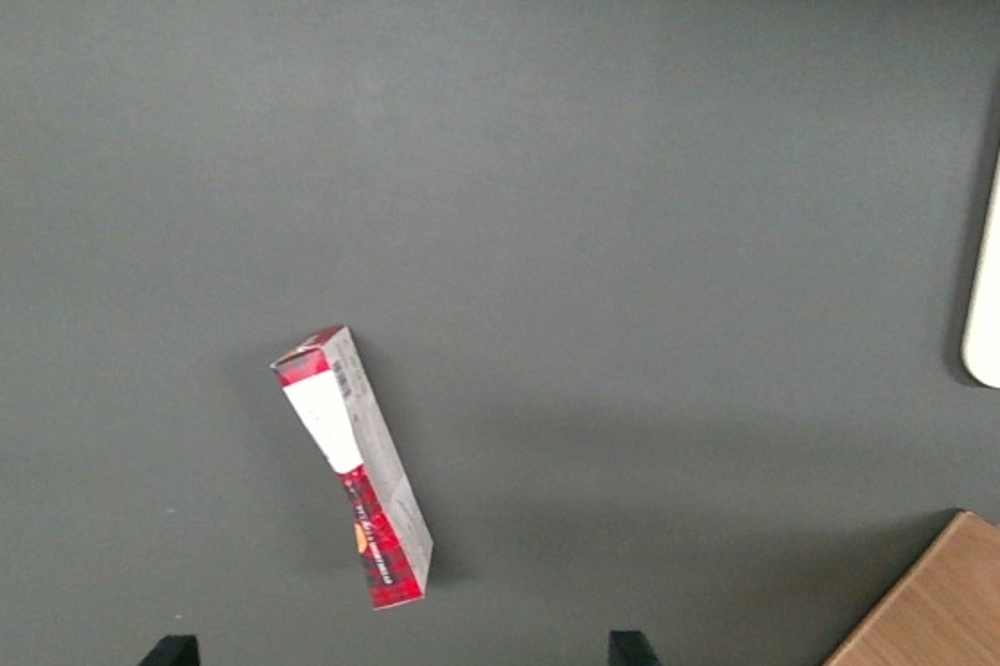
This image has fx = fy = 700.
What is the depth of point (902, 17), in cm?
50.0
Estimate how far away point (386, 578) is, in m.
0.546
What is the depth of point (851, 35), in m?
0.505
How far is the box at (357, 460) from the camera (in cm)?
54.4
